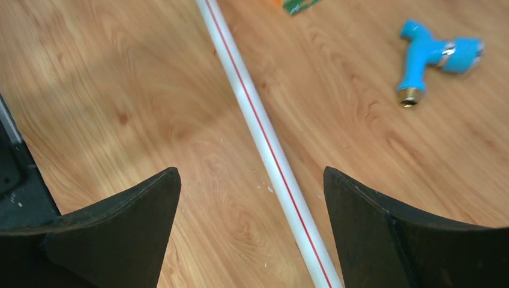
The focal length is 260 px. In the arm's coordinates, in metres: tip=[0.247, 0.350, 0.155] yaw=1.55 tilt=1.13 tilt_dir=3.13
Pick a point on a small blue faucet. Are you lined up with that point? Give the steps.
Small blue faucet: at (455, 54)
Going straight down, the gripper lands at: (251, 190)
Gap right in the picture ≈ 0.227 m
Gap up in the picture ≈ 0.145 m
Picture right, in the arm's axes = (cos(yaw), sin(yaw)) = (cos(1.55), sin(1.55)) = (0.021, 1.000)
Picture up, in the arm's axes = (-sin(yaw), cos(yaw)) = (-1.000, 0.021)
Move = gap right × picture right + gap up × picture up = 0.227 × (0.021, 1.000) + 0.145 × (-1.000, 0.021) = (-0.140, 0.230) m
Target = tip + move = (0.247, 0.350) + (-0.140, 0.230) = (0.107, 0.580) m
Distance to move = √((-0.140)² + 0.230²) = 0.269 m
Lined up (within 0.02 m)? 0.269 ≥ 0.02, so no
